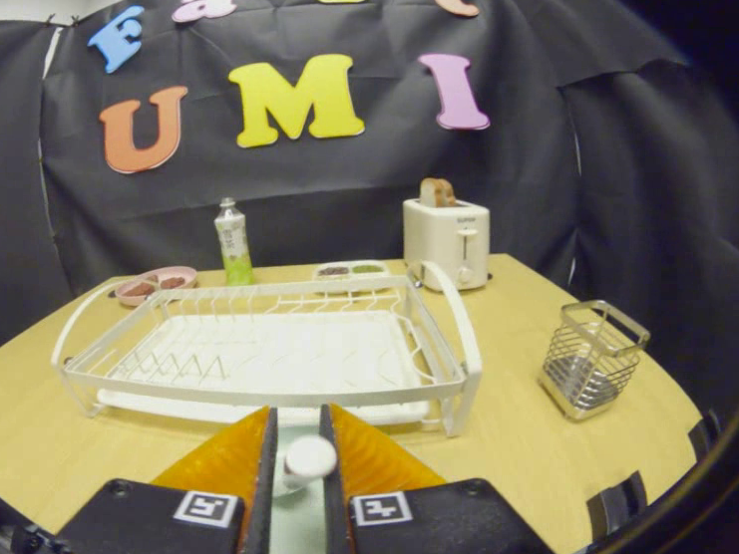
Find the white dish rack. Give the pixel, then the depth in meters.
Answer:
(274, 356), 0.372 meters

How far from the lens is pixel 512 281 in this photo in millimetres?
688

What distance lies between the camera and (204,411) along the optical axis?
25.0 cm

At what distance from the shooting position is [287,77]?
2.297 feet

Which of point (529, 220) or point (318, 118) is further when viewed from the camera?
point (529, 220)

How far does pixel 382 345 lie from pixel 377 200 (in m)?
0.540

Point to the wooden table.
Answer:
[26,424]

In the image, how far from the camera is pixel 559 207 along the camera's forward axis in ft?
2.885

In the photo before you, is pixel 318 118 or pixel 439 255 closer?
pixel 439 255

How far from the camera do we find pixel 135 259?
0.764 m

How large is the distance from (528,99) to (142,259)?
1.349 meters

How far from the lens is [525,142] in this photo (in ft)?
2.716

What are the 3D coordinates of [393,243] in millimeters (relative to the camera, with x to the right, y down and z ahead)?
(67, -104, 877)

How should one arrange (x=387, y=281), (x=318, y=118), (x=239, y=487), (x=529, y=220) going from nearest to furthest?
(x=239, y=487) → (x=387, y=281) → (x=318, y=118) → (x=529, y=220)

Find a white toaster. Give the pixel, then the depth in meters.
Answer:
(448, 237), 0.555 meters

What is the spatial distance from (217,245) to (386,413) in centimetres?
73.3

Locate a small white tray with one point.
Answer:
(353, 269)

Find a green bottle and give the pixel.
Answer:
(234, 245)

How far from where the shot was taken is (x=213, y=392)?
0.700 feet

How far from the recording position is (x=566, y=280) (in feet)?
3.125

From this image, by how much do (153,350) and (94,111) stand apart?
93.2 cm

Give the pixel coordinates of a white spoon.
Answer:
(308, 458)

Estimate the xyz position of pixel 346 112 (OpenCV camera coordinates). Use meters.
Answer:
(-0.038, -0.508, 0.758)
